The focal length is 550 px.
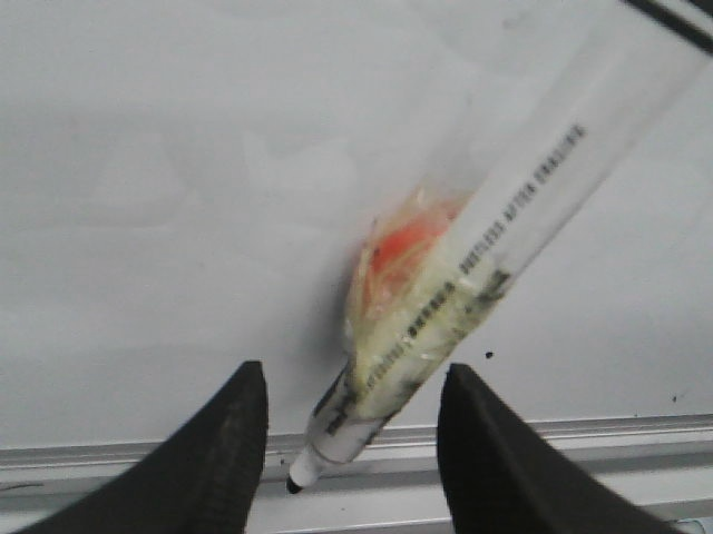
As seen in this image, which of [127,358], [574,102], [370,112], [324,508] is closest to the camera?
[574,102]

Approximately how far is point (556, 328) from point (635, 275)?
25mm

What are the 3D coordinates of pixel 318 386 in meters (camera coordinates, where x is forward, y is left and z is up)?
(0.154, 0.011, -0.040)

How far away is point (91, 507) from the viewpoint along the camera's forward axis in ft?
0.210

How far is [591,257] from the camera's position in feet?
0.441

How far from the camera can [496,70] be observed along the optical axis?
0.099m

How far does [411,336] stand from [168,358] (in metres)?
0.069

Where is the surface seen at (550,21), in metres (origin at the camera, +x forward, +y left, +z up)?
(0.095, -0.033, 0.038)

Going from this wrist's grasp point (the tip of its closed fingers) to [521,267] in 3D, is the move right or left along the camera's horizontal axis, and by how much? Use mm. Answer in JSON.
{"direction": "right", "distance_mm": 28}

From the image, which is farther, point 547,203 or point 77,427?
point 77,427

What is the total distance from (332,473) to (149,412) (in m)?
0.067

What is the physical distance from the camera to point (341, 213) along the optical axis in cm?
11.6

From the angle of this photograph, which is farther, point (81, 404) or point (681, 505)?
point (681, 505)

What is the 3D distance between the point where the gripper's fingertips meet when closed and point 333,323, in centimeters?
2.5

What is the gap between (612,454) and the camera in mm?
195

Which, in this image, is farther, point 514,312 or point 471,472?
point 514,312

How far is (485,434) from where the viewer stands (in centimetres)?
8.6

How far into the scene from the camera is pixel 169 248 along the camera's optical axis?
116mm

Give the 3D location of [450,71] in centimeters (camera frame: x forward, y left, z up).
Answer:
(9.9, -1.7, 3.1)

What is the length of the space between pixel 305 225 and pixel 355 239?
12 mm

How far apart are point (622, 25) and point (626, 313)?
0.324ft

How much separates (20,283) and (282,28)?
0.260 feet

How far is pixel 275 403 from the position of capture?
0.156 metres

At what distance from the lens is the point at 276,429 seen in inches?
6.50

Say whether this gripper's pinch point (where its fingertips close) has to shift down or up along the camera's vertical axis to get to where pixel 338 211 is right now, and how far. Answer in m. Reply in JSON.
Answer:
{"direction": "up", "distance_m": 0.040}

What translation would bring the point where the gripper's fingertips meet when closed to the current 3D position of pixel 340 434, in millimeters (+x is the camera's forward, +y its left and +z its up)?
(4, 3, -8)

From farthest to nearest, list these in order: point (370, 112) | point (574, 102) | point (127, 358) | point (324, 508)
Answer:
point (324, 508)
point (127, 358)
point (370, 112)
point (574, 102)
